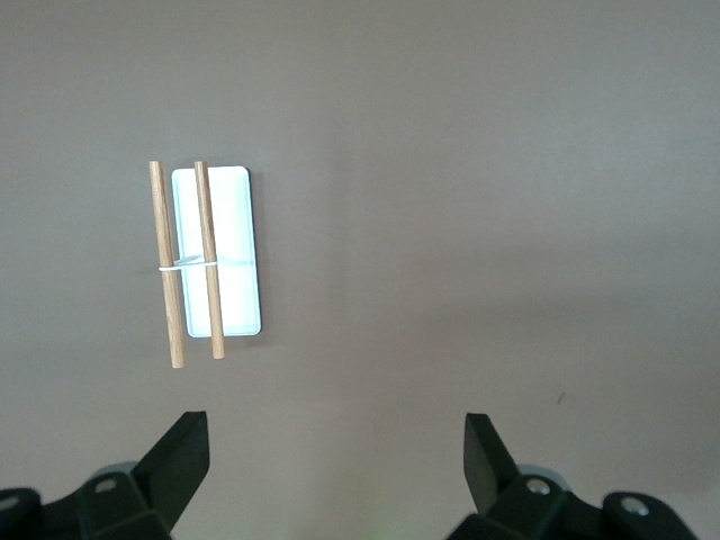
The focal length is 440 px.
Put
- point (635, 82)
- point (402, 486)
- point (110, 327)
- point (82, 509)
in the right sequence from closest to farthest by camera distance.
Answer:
point (82, 509)
point (635, 82)
point (110, 327)
point (402, 486)

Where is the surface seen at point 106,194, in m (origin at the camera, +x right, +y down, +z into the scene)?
(-0.364, -0.114, 0.612)

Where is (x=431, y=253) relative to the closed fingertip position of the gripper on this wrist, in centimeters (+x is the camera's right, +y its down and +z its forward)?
(10.8, -9.3, 46.2)

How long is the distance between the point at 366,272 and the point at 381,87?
0.256 meters

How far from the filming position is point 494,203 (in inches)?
24.23

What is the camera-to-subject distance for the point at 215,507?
0.689 meters

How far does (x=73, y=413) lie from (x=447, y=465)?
582 mm

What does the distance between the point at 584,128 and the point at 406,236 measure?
0.287 m

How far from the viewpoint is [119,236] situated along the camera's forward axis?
24.47 inches

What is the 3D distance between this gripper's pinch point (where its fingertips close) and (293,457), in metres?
0.566

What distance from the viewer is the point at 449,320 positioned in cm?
64.2

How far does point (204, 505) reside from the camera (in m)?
0.689

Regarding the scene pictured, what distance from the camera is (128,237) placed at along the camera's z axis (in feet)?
2.040

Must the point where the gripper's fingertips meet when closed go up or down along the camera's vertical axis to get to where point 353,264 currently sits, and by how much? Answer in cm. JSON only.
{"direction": "up", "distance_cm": 7.6}

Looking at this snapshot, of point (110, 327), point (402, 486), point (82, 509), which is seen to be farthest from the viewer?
point (402, 486)

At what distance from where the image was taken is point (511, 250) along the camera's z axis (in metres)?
0.626

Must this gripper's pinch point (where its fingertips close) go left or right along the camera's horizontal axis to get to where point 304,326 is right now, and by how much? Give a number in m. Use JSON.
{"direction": "left", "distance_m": 0.077}

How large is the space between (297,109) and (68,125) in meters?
0.319

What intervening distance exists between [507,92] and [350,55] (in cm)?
22.0

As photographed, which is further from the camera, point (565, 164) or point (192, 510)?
point (192, 510)

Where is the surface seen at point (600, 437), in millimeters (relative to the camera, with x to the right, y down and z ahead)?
(368, 252, 672)

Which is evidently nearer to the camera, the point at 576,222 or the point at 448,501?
the point at 576,222

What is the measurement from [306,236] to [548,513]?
550 mm

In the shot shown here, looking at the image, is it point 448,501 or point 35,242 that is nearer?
point 35,242

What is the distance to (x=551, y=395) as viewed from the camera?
660mm

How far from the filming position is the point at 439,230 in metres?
0.621

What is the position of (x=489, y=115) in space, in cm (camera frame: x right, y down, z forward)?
(17.4, -21.9, 59.7)
